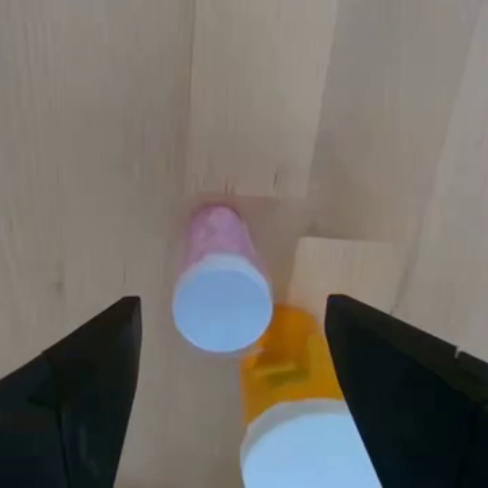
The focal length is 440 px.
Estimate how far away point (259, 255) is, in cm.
17.5
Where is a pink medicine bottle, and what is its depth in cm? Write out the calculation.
Pixel: (217, 277)
Edge pixels: (179, 272), (270, 287)
Apparent size = √((270 − 179)² + (287 − 272)²) = 92 px
Physical size ≈ 2.3 cm
Depth = focal length × physical size / apparent size = 440 × 2.3 / 92 = 11.0 cm
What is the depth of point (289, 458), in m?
0.127
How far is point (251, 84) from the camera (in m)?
0.152
